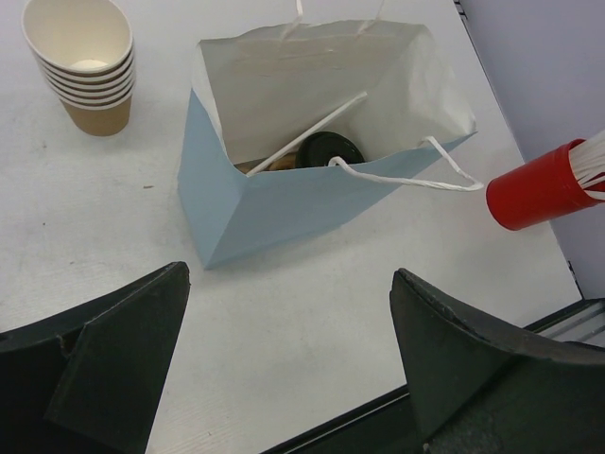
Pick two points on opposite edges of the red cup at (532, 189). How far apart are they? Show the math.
Actual size: about 14.6 cm
Opposite edges: (488, 203), (574, 176)
Size in the image = sqrt((574 - 488)^2 + (203 - 176)^2) = 90 px
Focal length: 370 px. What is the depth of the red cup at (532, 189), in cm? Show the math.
Depth = focal length * actual size / size in the image = 370 * 14.6 / 90 = 60.0 cm
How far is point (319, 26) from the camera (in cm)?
28.8
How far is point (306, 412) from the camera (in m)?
0.46
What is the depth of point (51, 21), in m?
0.33
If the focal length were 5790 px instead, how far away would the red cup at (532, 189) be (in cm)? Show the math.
Depth = focal length * actual size / size in the image = 5790 * 14.6 / 90 = 939.3 cm
